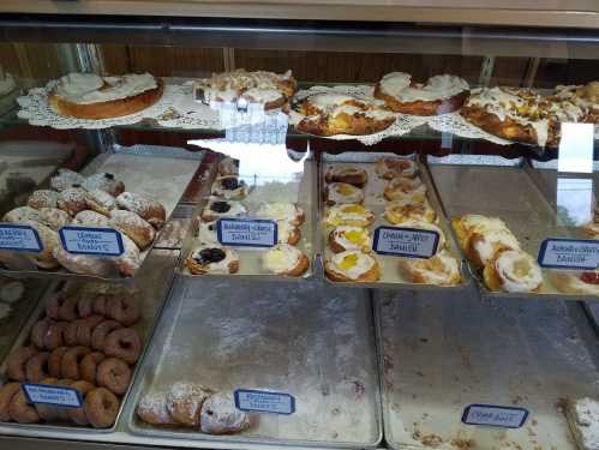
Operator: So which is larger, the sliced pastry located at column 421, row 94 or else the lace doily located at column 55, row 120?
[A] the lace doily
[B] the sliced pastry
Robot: A
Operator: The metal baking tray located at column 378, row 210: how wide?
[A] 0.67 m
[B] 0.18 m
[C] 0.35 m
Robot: C
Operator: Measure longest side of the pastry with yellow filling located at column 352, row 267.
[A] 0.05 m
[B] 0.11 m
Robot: B
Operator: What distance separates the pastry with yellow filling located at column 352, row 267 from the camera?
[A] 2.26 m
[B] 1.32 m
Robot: B
